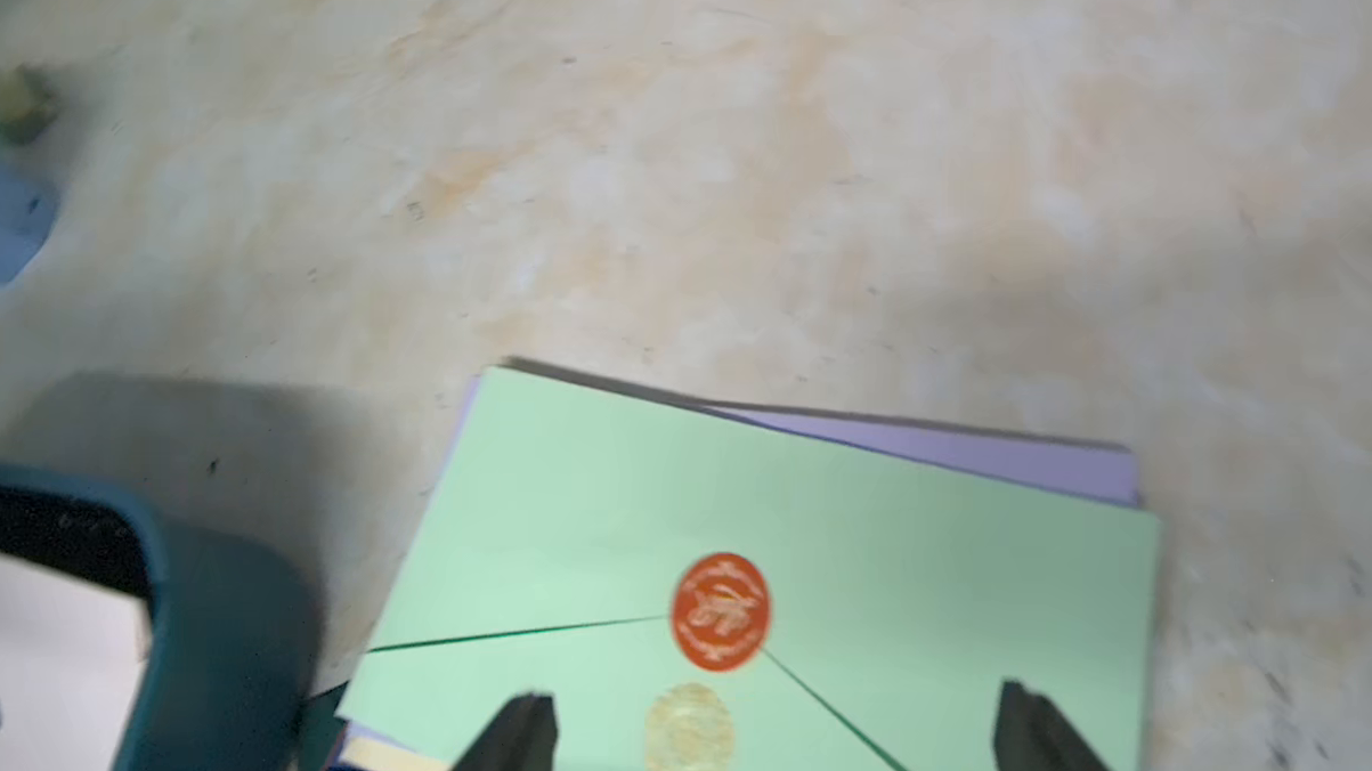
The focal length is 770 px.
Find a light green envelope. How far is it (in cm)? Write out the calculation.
Position in the image: (806, 498)
Edges: (447, 462), (1143, 770)
Size in pixels = sqrt((1143 - 447)**2 + (770 - 462)**2) = 761 px
Physical size ~ 22.4 cm
Distance = focal length * physical size / size in pixels = 770 * 22.4 / 761 = 22.7 cm
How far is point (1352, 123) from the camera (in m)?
0.23
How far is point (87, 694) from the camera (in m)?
0.22
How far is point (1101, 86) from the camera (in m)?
0.26
